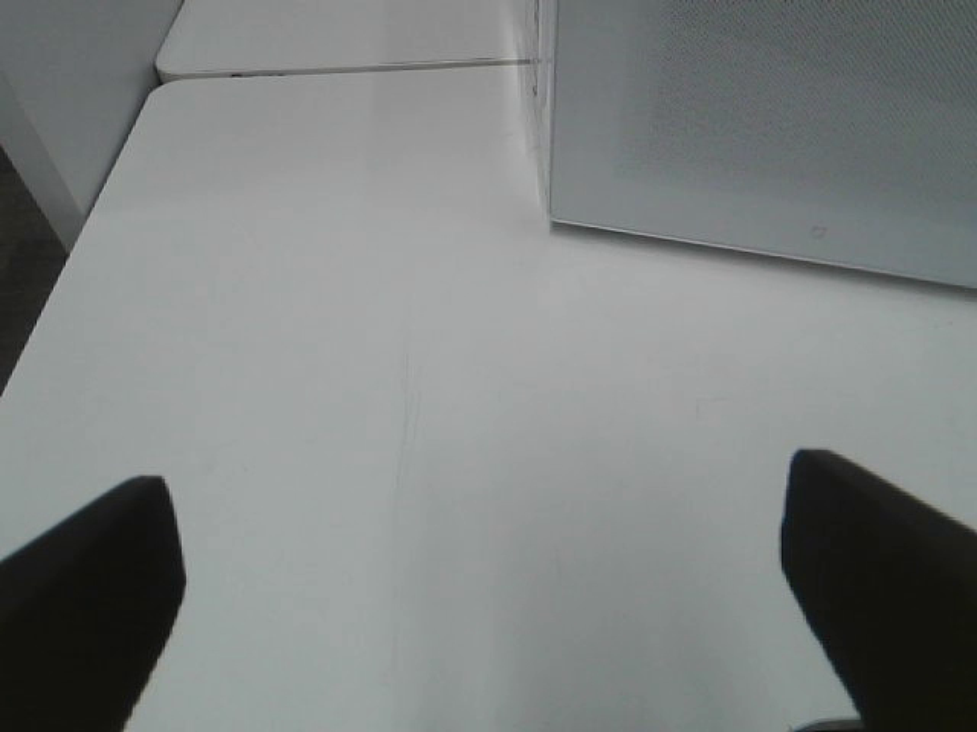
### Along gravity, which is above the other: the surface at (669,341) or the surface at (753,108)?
the surface at (753,108)

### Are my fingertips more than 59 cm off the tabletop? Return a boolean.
false

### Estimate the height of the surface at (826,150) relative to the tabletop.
10.3 cm

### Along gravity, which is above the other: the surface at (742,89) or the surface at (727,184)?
the surface at (742,89)

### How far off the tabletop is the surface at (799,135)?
11.2 cm

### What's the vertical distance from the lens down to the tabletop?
36.6 cm

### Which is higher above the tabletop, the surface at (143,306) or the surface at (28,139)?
the surface at (28,139)

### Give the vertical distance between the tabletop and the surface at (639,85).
13.9 cm

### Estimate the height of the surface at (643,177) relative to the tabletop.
7.4 cm

